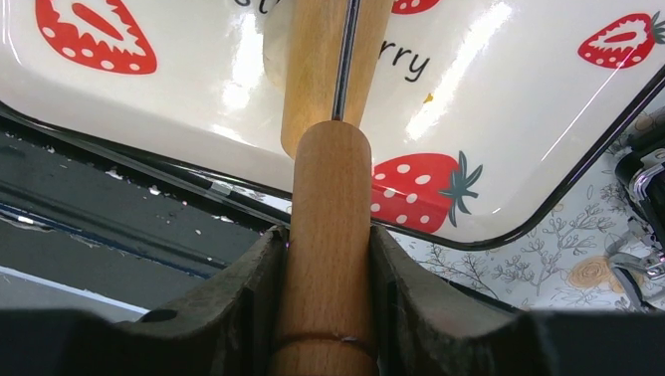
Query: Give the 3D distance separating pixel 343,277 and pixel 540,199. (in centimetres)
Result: 22.1
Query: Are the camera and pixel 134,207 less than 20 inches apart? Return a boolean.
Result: True
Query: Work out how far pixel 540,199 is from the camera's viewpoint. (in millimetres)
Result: 293
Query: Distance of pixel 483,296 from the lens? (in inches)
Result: 14.7
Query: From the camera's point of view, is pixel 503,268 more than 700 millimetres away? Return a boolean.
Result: False
